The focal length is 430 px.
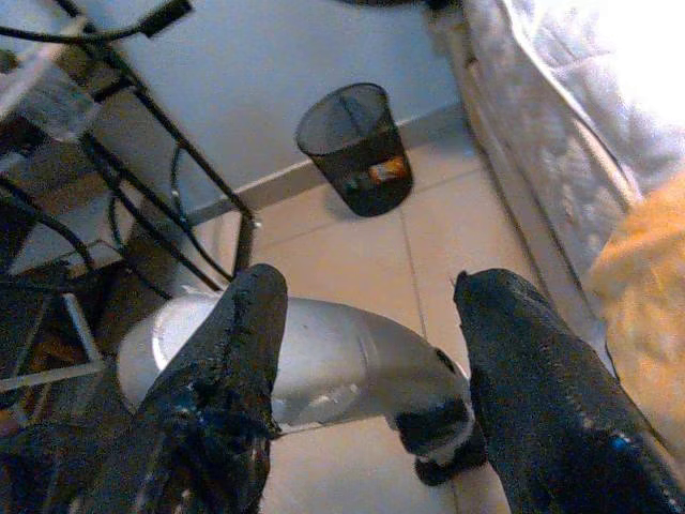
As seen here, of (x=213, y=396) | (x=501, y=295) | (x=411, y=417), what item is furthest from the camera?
(x=411, y=417)

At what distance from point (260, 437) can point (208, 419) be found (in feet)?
0.034

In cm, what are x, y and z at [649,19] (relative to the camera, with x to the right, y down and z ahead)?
(22.9, -17.4, 32.2)

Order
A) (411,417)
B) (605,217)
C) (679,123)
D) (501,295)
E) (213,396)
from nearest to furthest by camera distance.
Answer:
(213,396)
(501,295)
(679,123)
(605,217)
(411,417)

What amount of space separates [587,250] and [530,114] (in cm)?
19.1

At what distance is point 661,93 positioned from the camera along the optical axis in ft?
0.977

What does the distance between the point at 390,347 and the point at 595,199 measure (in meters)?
0.233

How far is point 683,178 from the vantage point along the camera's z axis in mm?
274

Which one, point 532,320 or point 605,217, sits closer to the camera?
point 532,320

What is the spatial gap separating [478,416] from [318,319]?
9.95 inches

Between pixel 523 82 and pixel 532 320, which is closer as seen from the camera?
pixel 532 320

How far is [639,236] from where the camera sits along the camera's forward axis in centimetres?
28.4

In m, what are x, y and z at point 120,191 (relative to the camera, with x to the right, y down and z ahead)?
(-0.540, -0.156, 1.071)

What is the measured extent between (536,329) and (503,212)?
1002 millimetres

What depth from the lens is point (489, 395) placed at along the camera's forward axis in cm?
8.2

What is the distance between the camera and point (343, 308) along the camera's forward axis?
14.53 inches

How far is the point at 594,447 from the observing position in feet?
0.182

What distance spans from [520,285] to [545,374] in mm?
28

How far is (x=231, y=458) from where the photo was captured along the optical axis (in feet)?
0.206

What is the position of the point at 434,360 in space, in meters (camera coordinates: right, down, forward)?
(0.095, 0.107, 0.443)

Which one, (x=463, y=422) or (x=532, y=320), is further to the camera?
(x=463, y=422)

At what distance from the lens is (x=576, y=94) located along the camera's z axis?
396mm

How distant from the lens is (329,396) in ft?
1.039
